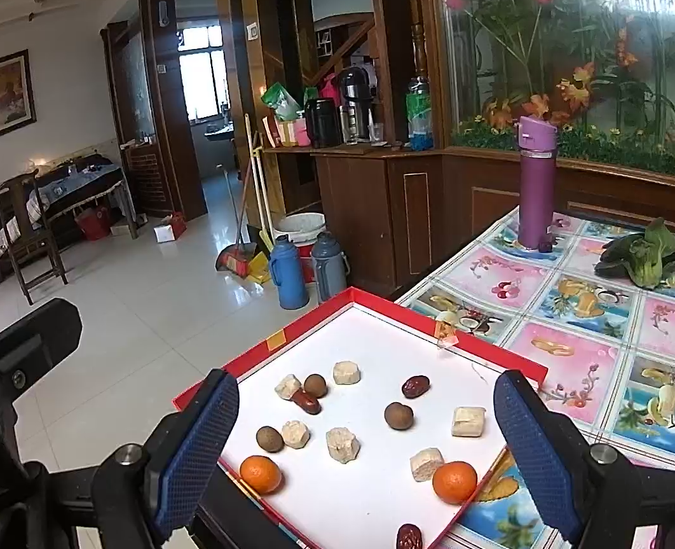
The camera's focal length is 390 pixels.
Prompt: Tell me how far into the scene the red tray located at column 272, row 345 sits, measured from the camera. Measure in centimetres. Just the number.
Response: 42.0

Prompt: I want to know how far point column 634, row 104 is from the camera. Measure in centimetres. Just the number.
Response: 99.5

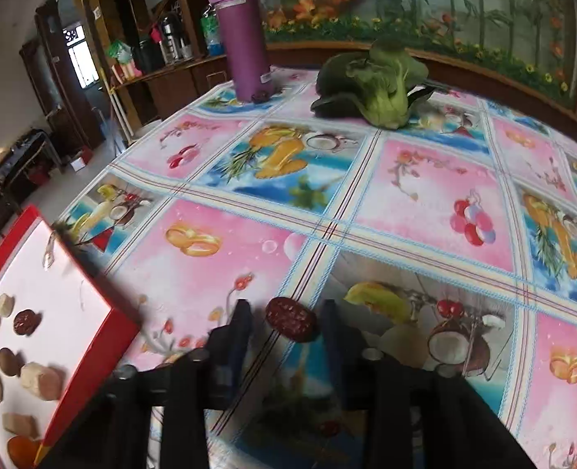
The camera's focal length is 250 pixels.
Prompt: Tell me how far into the scene the fruit-print tablecloth located at column 432, row 193 sits, measured from the camera. Measure in centimetres. Just the number.
Response: 17.6

Prompt: I want to know how far the green leafy vegetable located at column 379, row 81 is from the camera. Measure in centimetres. Just the number.
Response: 20.4

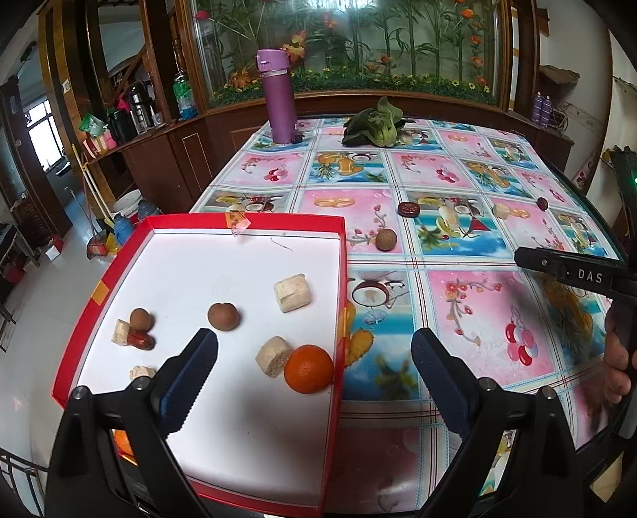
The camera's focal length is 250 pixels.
Prompt: Tell me how far into the scene the orange located at column 308, row 369 sits, measured from the camera. Measure in centimetres. Just the number.
Response: 14.6

Prompt: I want to know how far the red date located at column 142, row 340 is from the camera. Measure in centimetres. Just the number.
Response: 17.1

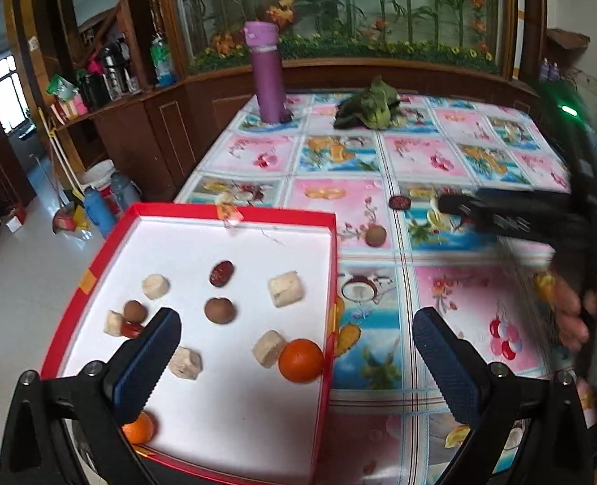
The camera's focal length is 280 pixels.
Prompt: Tell me how far into the scene the dark date located at column 400, row 202 sits, measured from the camera. Measure in centimetres. Just the number.
Response: 31.9

Prompt: I want to know how far the tabletop located at column 442, row 296 is from the camera. Measure in centimetres. Just the number.
Response: 23.9

